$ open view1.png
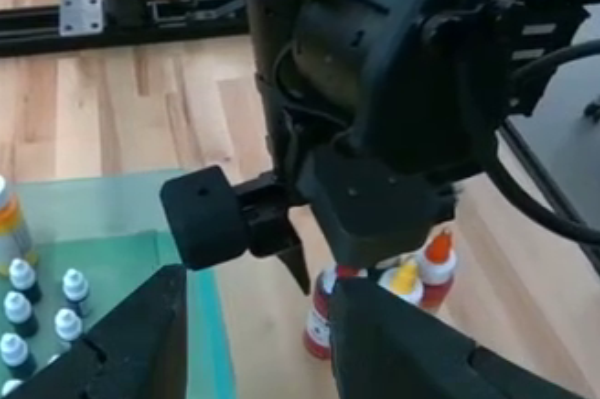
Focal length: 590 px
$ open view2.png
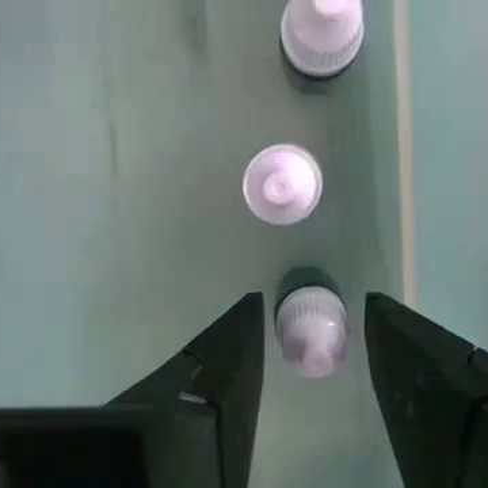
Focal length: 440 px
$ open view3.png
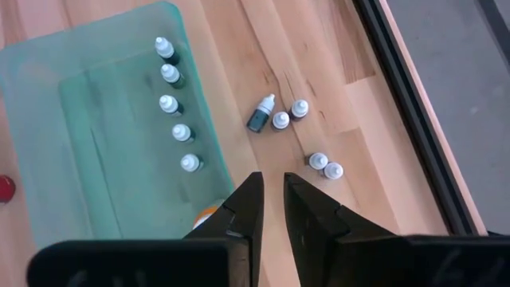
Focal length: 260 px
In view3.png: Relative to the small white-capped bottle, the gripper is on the right.
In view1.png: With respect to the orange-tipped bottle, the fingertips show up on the left side of the frame.
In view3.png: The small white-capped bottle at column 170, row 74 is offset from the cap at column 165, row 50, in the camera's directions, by 0.8 cm right, 2.7 cm down and 0.4 cm back.
